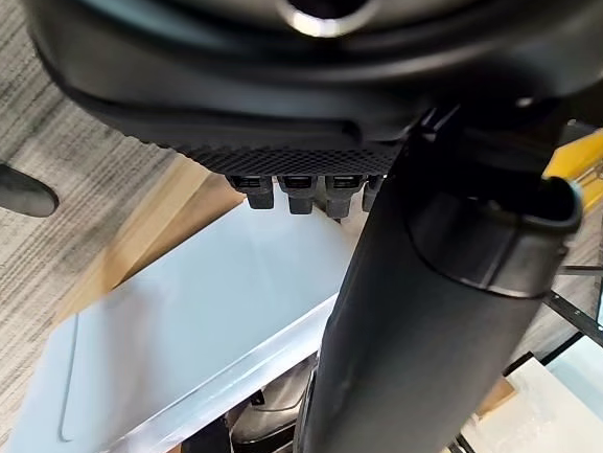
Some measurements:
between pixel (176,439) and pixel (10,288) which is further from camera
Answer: pixel (10,288)
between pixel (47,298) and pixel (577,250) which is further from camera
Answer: pixel (577,250)
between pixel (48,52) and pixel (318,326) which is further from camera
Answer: pixel (318,326)
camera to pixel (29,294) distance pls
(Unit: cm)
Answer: 62.4
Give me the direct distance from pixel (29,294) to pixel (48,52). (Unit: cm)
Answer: 75.9
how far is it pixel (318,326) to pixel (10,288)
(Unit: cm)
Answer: 65.1
